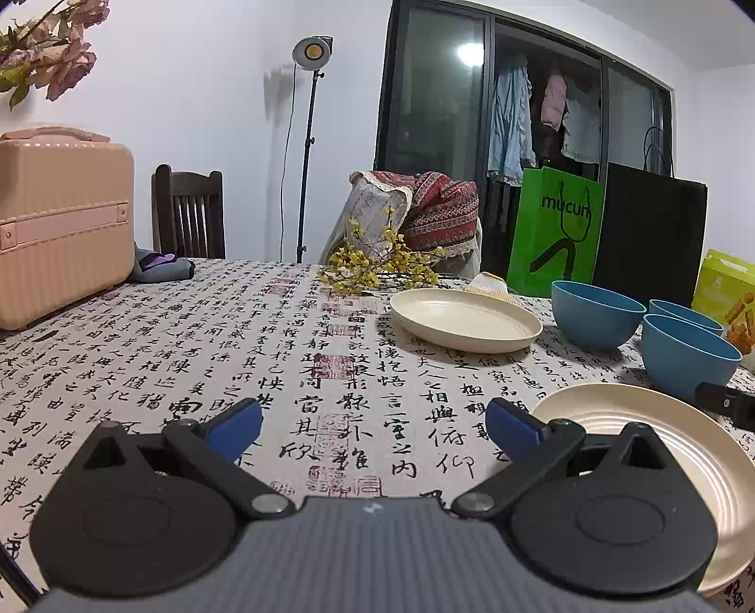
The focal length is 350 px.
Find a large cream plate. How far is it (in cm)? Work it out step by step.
Position in the image: (449, 318)
Endpoints: (391, 306), (537, 336)
Apparent span = √((537 − 391)² + (336 − 306)²) = 149 px
Physical span ≈ 19.3 cm
Depth = focal length × physical span / apparent span = 350 × 19.3 / 149 = 45.3 cm
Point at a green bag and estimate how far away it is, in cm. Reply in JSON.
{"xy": [559, 216], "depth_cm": 63.2}
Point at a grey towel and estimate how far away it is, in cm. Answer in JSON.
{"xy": [182, 269], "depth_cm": 56.1}
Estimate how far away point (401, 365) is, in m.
0.34
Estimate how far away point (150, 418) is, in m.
0.21
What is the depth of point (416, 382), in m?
0.31
